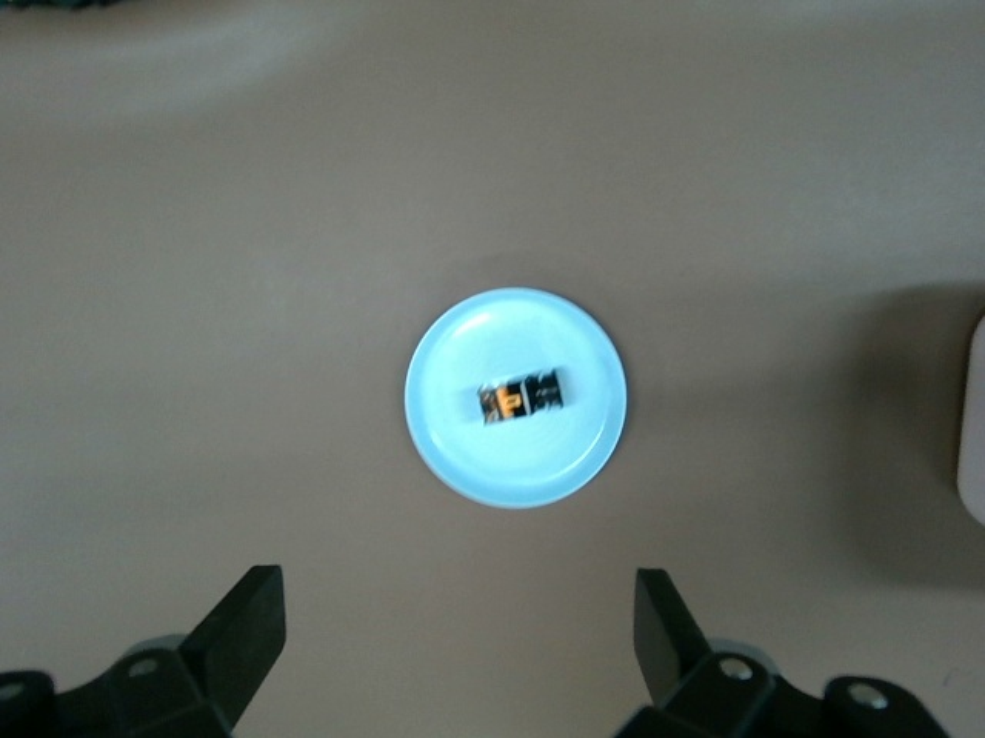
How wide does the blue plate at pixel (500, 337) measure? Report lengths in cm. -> 18.6 centimeters.
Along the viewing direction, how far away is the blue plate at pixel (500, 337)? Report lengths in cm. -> 50.7 centimeters.
